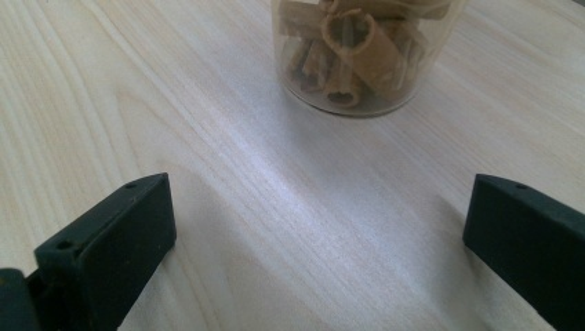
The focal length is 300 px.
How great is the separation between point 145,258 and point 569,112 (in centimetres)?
15.9

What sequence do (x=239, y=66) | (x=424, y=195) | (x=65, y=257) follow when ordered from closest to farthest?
1. (x=65, y=257)
2. (x=424, y=195)
3. (x=239, y=66)

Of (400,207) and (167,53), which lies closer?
(400,207)

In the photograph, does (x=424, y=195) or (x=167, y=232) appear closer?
(x=167, y=232)

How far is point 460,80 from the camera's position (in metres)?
0.126

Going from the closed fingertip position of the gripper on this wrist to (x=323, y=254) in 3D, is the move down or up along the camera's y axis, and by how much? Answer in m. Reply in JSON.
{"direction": "down", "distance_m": 0.019}

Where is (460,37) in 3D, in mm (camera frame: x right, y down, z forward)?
(79, -60, 138)

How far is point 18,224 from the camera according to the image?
0.098 metres

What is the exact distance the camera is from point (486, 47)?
13.5cm

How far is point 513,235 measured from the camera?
0.069 meters

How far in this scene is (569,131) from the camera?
115 mm

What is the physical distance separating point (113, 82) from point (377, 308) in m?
0.132

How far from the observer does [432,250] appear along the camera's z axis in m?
0.094

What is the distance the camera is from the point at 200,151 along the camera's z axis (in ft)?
0.363

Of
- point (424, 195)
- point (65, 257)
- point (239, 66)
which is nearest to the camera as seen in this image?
point (65, 257)

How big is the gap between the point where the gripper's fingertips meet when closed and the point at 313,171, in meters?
0.008

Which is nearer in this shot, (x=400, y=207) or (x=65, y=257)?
(x=65, y=257)

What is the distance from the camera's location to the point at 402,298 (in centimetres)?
8.8

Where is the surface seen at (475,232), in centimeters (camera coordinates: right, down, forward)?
(5.0, 1.8, 8.1)

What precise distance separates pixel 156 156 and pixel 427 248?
0.323 ft

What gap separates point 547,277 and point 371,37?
74 mm

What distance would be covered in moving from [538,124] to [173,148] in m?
0.141

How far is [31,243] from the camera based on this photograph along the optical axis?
95 millimetres

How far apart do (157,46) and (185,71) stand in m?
0.022

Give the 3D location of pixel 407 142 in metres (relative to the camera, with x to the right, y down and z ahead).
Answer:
(0.044, -0.009, 0.112)

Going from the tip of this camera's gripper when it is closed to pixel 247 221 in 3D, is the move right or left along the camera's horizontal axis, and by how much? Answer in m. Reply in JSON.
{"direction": "left", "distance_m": 0.023}

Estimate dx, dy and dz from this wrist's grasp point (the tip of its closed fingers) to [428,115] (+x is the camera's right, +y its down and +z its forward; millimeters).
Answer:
(45, -28, 6)
